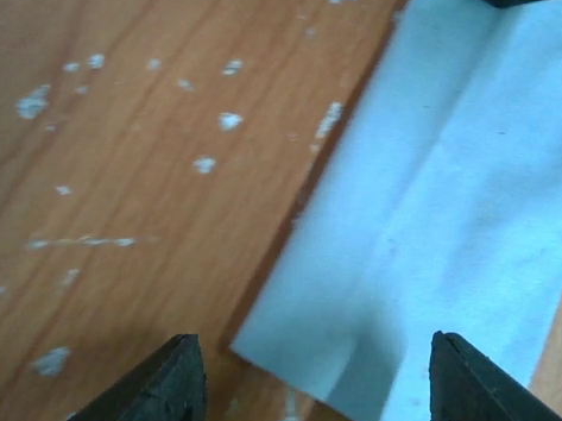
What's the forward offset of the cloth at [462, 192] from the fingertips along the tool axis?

38 millimeters

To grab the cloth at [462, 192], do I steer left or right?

right

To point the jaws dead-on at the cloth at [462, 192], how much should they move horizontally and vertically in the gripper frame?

38 millimeters right, then 22 millimeters up

